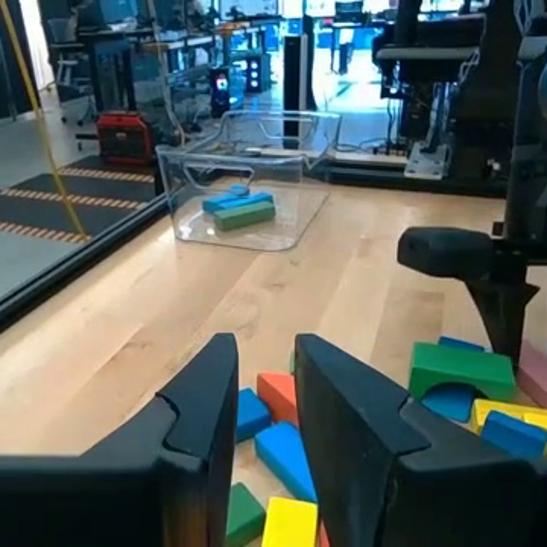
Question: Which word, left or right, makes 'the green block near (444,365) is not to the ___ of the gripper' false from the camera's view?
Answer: right

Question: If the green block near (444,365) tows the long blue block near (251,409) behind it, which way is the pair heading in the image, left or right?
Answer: right

